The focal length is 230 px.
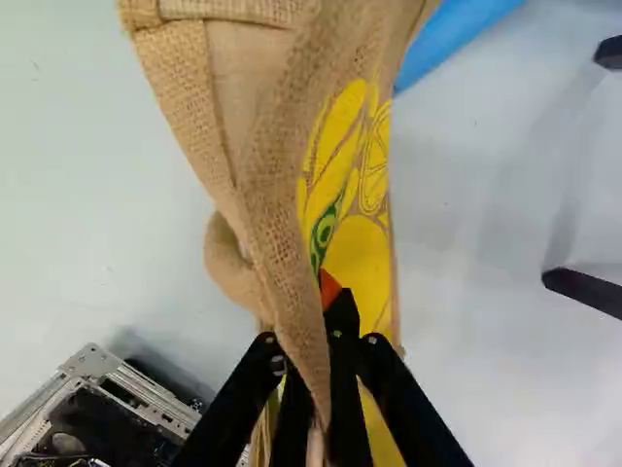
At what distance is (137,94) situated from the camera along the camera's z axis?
1.047ft

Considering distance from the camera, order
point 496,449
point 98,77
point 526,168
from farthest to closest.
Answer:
point 496,449, point 526,168, point 98,77

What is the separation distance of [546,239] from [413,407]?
482 millimetres

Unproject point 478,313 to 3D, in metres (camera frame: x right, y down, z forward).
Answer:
(0.308, 0.137, 0.447)

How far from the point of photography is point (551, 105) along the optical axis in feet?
1.098

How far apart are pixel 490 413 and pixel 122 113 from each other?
92.6 cm

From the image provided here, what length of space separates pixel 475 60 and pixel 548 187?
0.767 feet

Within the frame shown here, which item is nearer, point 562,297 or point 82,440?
point 82,440

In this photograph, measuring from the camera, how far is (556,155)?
357 millimetres

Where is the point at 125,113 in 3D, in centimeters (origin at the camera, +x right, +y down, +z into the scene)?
(-27.8, -18.6, 32.6)

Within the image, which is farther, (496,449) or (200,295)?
(496,449)

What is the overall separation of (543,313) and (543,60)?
0.441 m

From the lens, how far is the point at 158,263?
1.314 ft

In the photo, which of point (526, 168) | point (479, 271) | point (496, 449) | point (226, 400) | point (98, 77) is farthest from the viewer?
point (496, 449)

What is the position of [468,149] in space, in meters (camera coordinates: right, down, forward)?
(0.227, -0.142, 0.352)

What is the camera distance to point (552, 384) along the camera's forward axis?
516mm

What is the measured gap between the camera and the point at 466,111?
33.5cm

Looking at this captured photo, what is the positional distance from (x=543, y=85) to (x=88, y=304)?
838mm

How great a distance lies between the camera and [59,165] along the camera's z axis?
0.345m

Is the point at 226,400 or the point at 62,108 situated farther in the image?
the point at 62,108

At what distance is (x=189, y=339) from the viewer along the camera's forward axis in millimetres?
453

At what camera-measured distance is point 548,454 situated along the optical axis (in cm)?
60.3

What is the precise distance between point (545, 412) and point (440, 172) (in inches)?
26.10
